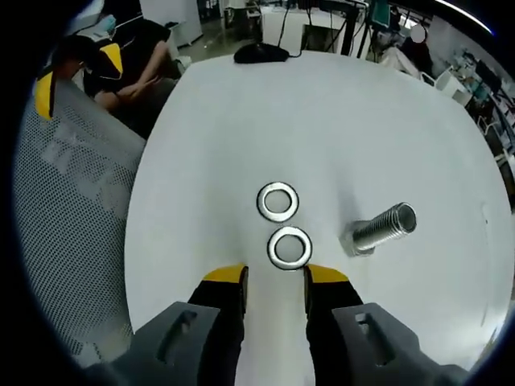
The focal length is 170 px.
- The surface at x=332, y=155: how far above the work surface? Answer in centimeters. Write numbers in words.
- zero centimetres
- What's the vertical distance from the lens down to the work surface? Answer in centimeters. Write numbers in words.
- fourteen centimetres
